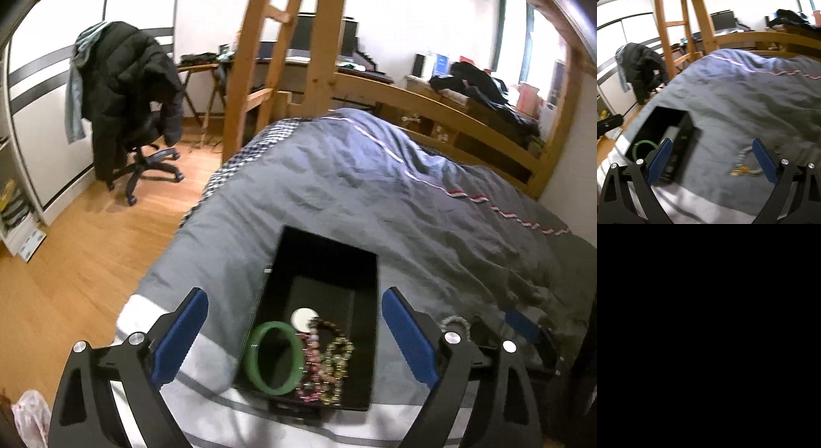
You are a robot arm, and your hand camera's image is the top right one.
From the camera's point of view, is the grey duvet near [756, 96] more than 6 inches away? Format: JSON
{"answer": true}
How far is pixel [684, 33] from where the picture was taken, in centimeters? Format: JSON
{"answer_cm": 172.7}
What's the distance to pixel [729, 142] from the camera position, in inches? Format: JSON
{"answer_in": 9.0}
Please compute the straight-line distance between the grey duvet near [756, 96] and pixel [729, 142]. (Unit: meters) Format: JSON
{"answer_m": 0.156}
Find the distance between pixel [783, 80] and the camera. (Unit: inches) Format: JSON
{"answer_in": 12.4}
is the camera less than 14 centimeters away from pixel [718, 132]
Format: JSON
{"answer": false}
